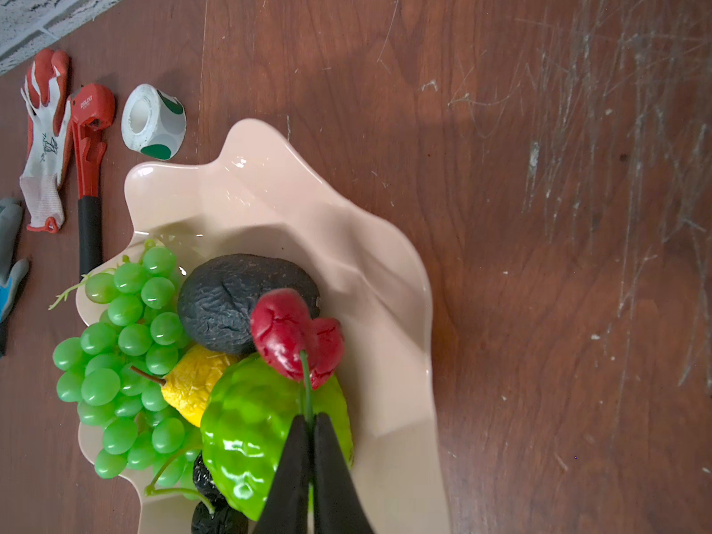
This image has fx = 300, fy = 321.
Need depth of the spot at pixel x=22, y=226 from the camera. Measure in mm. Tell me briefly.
Estimated at 365 mm.
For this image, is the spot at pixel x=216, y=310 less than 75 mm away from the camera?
Nope
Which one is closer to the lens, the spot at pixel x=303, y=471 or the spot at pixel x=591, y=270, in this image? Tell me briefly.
The spot at pixel x=303, y=471, I think.
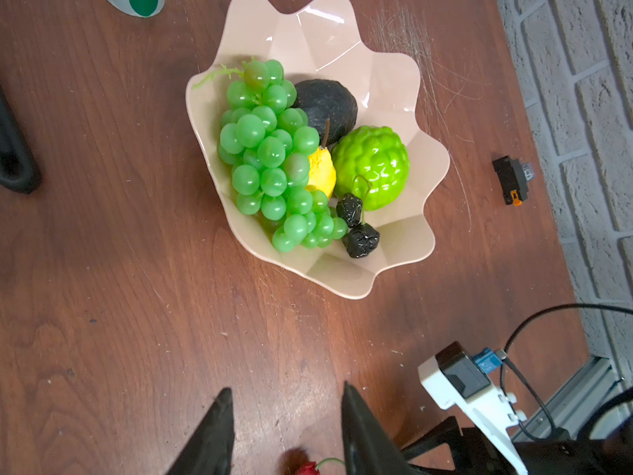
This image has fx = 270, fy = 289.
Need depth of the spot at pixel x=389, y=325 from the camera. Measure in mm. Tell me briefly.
Estimated at 320 mm.
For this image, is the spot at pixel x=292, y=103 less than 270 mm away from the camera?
Yep
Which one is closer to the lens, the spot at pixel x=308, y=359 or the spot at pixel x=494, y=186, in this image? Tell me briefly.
The spot at pixel x=308, y=359, I think.
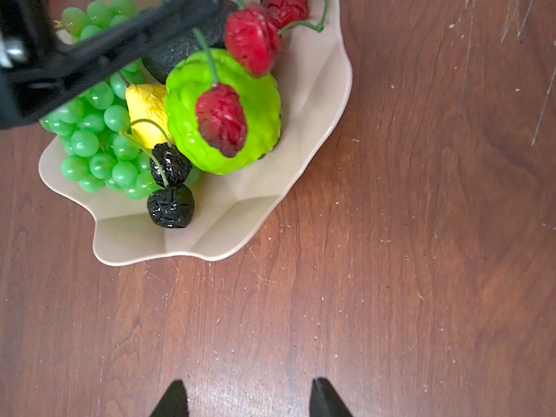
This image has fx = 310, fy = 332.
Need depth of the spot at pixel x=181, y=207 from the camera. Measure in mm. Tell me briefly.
Estimated at 206 mm.
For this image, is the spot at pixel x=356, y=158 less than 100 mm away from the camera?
Nope
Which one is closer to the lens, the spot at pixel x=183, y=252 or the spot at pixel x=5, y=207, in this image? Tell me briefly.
The spot at pixel x=183, y=252, I think.
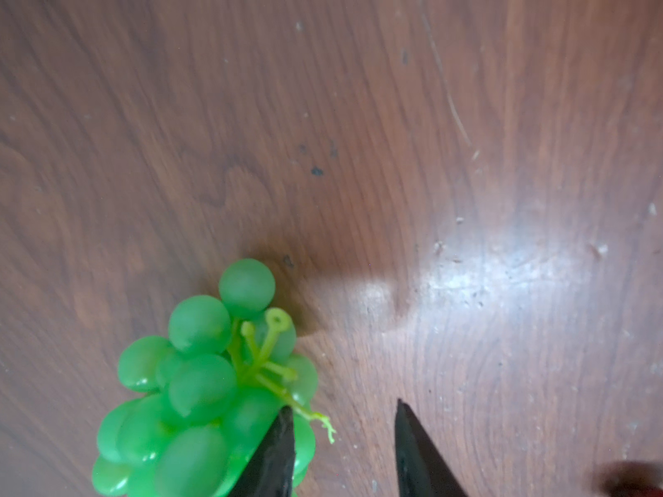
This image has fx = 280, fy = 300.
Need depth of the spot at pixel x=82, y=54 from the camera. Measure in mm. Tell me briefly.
Estimated at 95 mm.
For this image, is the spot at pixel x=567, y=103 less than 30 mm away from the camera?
Nope
